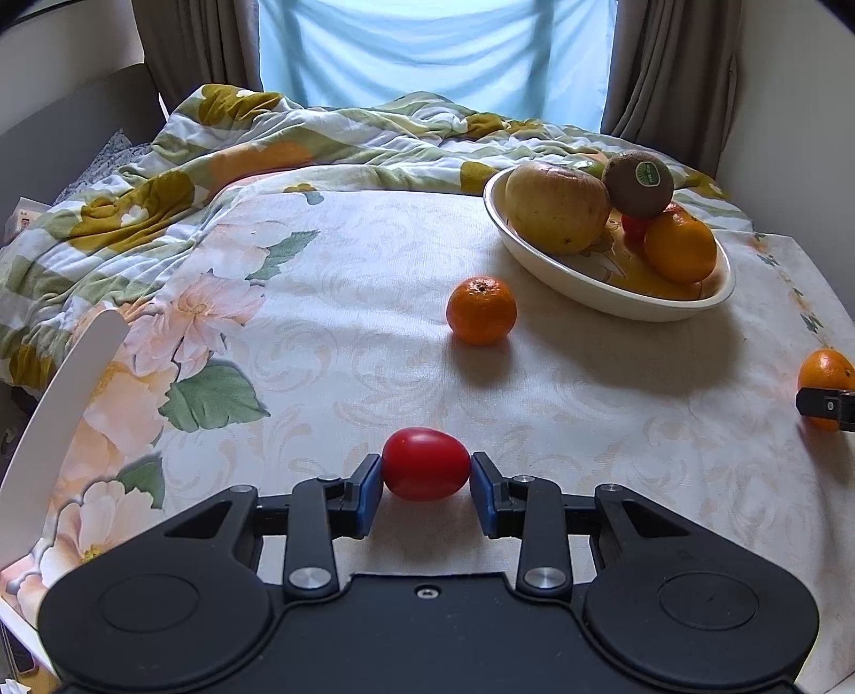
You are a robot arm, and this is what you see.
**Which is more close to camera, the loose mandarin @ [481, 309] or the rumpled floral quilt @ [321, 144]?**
loose mandarin

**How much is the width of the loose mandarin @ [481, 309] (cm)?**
3.6

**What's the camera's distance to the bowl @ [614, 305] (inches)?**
7.9

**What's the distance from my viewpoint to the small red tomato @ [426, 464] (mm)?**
133

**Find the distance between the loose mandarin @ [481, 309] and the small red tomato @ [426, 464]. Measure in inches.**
3.6

